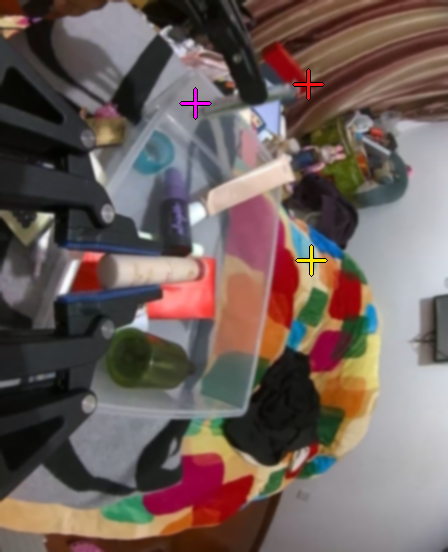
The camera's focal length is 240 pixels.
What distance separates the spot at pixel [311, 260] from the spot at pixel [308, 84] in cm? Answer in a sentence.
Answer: The 3D distance between the spot at pixel [311, 260] and the spot at pixel [308, 84] comes to 87.8cm.
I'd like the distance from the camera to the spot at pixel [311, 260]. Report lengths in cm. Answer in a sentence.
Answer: The camera sees the spot at pixel [311, 260] at a depth of 62.2cm.
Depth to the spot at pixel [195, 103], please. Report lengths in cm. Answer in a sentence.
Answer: In this image, the depth of the spot at pixel [195, 103] is roughly 18.8cm.
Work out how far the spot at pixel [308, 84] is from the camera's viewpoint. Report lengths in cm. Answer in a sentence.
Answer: Relative to the camera, the spot at pixel [308, 84] sits at a depth of 81.5cm.
